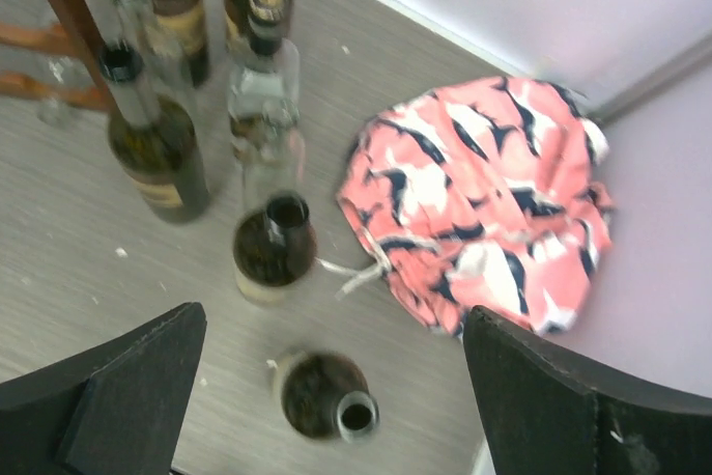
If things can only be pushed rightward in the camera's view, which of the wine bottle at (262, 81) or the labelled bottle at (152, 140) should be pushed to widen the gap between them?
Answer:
the wine bottle
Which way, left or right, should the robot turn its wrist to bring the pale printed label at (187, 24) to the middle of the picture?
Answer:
left
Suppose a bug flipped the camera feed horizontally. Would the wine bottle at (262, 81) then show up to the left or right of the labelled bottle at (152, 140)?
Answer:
left
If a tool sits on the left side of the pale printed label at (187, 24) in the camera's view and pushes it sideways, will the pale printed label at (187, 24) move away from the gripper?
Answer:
no
